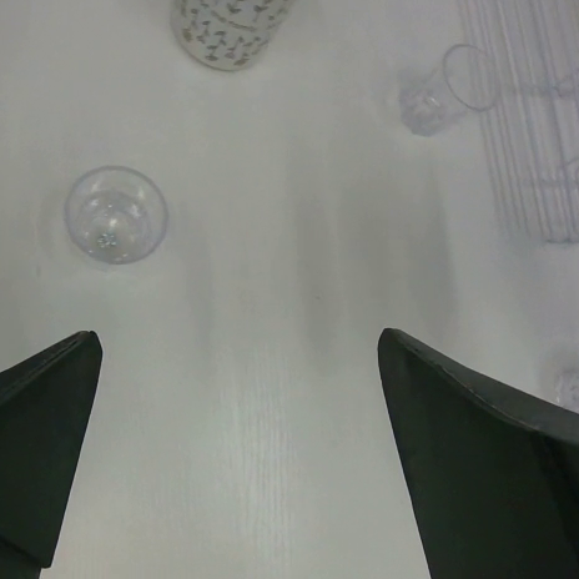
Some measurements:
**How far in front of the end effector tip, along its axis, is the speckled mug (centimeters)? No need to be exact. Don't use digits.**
thirty centimetres

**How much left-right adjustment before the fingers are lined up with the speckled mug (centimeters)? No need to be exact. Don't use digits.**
left by one centimetre

